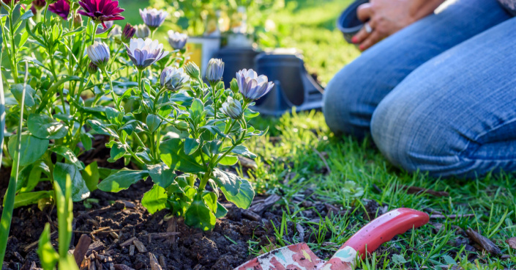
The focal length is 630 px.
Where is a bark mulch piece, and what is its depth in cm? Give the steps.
Position in the image: (483, 242)
Endpoints: (466, 230), (500, 253)
Span in the image = sqrt((500 - 466)**2 + (253 - 230)**2) = 41 px
Actual span ~ 4.8 cm
Depth = focal length * actual span / span in the image = 630 * 4.8 / 41 = 73.8 cm
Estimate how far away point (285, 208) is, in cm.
82.2
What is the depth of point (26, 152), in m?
0.663
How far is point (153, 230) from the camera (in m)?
0.722
